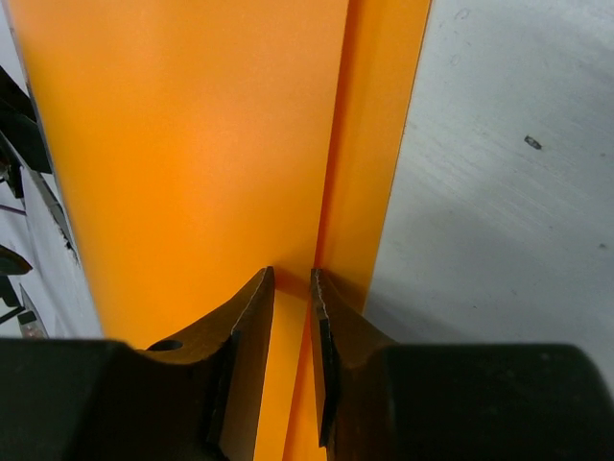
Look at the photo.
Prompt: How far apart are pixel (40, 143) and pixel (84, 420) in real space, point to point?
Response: 29.7 centimetres

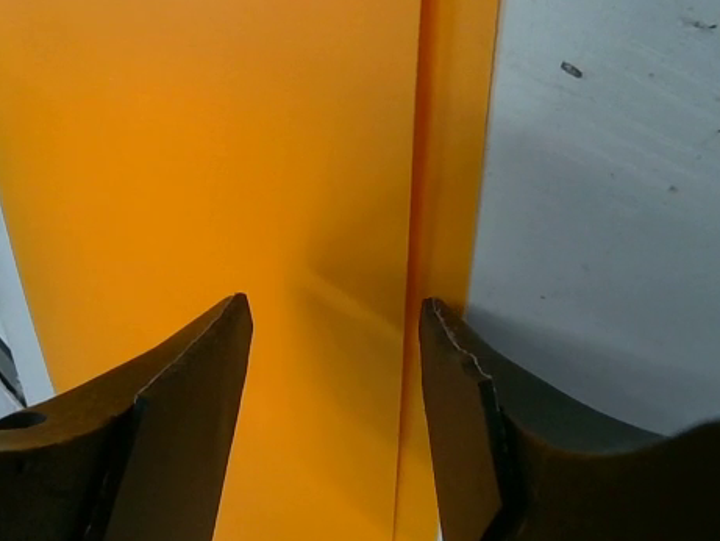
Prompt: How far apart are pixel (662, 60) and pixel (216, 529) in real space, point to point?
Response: 26.0 centimetres

